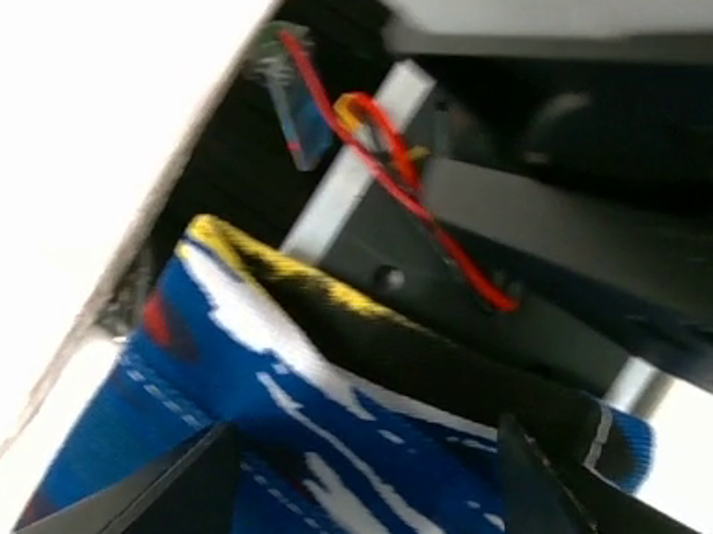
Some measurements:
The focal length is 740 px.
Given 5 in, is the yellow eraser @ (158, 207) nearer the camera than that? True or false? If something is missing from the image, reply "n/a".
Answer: n/a
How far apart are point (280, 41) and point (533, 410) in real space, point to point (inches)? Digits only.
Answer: 4.1
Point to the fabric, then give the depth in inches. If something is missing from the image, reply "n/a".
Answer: (352, 521), 6.1 in
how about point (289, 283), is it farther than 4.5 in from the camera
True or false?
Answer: true
